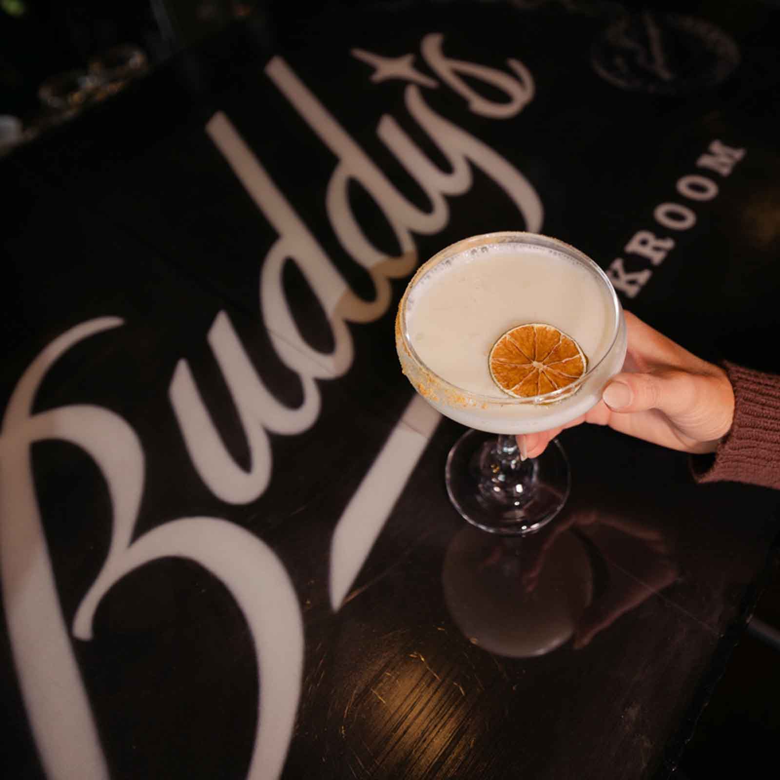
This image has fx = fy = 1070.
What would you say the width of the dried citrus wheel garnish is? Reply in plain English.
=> Somewhere near 40 mm.
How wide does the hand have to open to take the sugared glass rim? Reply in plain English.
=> Something like 98 mm.
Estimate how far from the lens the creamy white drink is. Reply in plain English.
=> I'd say 469 mm.
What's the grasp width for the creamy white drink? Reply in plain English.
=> Maybe 98 mm.
